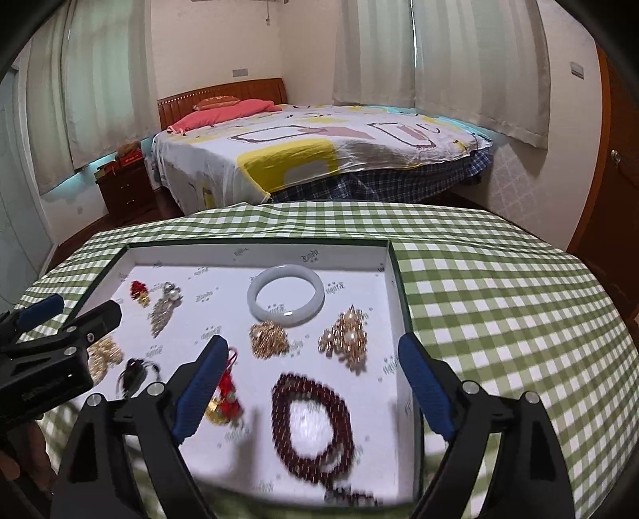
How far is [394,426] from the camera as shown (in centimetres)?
12.8

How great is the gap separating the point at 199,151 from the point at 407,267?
590 mm

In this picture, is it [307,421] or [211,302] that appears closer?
[307,421]

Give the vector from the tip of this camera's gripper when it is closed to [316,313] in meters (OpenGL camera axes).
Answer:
(0.002, 0.003, -0.075)

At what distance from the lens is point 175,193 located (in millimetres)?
1133

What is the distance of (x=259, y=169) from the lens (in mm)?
408

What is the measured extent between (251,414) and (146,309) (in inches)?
6.46

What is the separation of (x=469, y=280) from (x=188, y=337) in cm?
28.3

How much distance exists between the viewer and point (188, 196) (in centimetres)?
81.5

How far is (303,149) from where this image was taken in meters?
0.444

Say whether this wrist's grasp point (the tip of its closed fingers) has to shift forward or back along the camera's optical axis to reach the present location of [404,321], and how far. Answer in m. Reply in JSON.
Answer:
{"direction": "forward", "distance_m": 0.028}

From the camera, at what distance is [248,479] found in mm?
106

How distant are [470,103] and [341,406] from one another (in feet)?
5.107

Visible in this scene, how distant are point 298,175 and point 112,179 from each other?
1875 millimetres

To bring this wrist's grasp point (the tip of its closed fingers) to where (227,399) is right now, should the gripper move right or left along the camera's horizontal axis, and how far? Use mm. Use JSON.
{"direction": "left", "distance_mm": 56}

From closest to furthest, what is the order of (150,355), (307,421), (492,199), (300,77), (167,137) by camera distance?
(307,421) < (150,355) < (492,199) < (167,137) < (300,77)

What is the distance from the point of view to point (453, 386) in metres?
0.072

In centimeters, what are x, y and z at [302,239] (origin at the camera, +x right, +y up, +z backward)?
(-0.9, 3.3, -23.3)

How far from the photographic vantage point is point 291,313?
0.195m

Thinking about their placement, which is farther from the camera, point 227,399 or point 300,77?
point 300,77

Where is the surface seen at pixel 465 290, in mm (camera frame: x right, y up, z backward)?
(156, -17, -213)

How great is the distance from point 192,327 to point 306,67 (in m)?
2.602

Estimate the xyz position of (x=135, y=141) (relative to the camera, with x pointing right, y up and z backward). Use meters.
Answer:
(-1.509, 1.131, -1.449)

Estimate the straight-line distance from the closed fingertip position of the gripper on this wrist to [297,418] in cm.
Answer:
5.8

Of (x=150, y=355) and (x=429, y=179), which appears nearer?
(x=150, y=355)

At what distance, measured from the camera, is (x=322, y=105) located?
190.7 cm

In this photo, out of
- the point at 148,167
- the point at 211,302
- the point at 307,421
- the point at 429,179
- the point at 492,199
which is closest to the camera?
the point at 307,421
